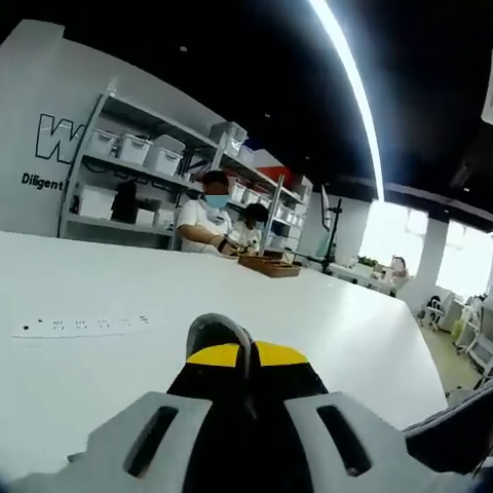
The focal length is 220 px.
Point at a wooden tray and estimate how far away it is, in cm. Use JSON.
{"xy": [273, 267], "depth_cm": 121.4}
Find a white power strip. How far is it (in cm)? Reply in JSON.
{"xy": [115, 324], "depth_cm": 31.3}
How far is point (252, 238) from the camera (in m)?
2.277
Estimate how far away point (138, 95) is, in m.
1.939
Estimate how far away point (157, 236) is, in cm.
279.4
